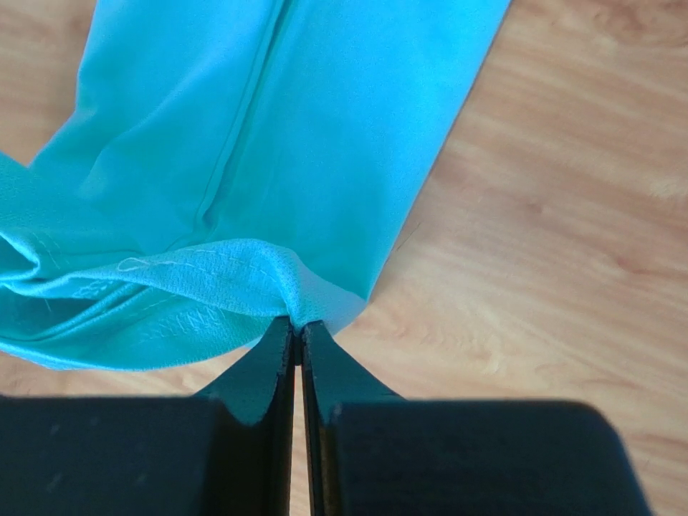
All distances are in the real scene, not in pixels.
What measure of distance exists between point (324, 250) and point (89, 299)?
0.524 feet

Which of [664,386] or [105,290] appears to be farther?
[664,386]

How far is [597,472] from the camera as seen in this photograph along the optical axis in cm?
3.2

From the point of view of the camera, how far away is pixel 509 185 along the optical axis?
263 millimetres

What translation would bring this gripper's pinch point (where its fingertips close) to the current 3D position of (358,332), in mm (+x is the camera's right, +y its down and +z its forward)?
(23, 29, 138)

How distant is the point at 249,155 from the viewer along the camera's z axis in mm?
263

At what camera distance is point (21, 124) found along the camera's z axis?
0.282 meters

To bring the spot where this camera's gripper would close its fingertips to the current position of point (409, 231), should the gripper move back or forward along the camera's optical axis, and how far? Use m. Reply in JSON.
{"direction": "forward", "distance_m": 0.124}

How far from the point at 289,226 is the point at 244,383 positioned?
19.4cm

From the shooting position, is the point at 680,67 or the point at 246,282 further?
the point at 680,67

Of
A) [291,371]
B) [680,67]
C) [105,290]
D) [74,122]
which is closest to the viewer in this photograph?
[291,371]

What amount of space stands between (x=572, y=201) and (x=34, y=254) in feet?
0.833

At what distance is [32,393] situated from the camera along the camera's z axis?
0.321 m

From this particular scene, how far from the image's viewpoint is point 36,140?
28.4 cm

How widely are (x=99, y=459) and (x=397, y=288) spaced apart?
0.255 m

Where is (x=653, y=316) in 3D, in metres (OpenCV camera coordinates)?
(0.170, 0.032, 0.269)

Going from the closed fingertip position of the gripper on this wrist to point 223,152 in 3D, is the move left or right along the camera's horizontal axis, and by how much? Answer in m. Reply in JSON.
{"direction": "left", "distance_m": 0.056}

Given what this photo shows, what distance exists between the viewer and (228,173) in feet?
0.869

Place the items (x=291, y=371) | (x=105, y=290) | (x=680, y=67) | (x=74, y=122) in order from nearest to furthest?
(x=291, y=371)
(x=105, y=290)
(x=680, y=67)
(x=74, y=122)

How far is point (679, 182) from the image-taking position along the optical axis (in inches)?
10.03

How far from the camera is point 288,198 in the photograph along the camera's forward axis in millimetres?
269

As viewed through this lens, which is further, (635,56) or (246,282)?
(635,56)

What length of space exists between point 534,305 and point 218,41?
234mm

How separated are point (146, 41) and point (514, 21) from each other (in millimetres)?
205

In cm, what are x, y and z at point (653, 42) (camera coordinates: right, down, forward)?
(15.4, -10.8, 24.3)

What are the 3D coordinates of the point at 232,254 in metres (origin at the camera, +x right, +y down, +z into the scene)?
(-0.031, -0.001, 0.127)

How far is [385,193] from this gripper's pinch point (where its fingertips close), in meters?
0.134
